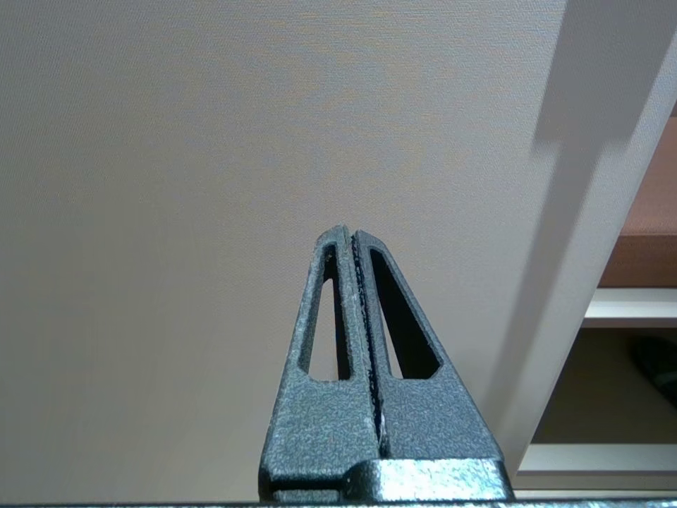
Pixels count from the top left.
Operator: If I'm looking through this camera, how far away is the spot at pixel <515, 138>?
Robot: 0.357 meters
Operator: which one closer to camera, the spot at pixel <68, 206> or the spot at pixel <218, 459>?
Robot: The spot at pixel <68, 206>
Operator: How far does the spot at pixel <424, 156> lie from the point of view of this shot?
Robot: 0.360 meters
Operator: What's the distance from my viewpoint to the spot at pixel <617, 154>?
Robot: 0.370 meters
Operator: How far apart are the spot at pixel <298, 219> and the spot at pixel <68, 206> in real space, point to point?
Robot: 0.188 meters
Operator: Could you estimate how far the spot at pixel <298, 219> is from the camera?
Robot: 0.381 meters
